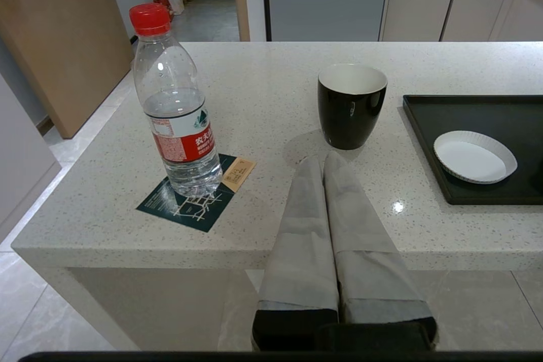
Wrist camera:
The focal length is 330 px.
Measure the mug @ (353, 84) for me, longest side. -> 123 mm
Could a parallel gripper set to 100 mm close around the mug @ (353, 84)? -> yes
Depth to the bottle @ (170, 95), please. -> 316 mm
